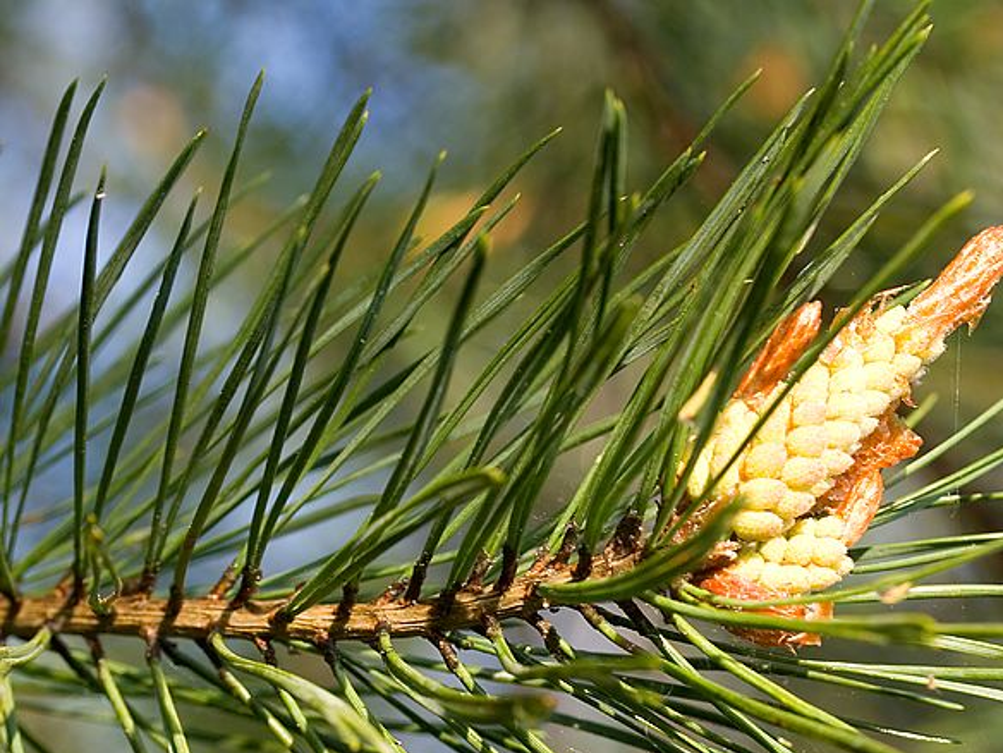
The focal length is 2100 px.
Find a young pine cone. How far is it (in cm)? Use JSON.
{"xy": [828, 434], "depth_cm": 15.2}
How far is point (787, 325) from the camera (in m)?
0.157
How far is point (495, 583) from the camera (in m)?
0.161
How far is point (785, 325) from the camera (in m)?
0.157
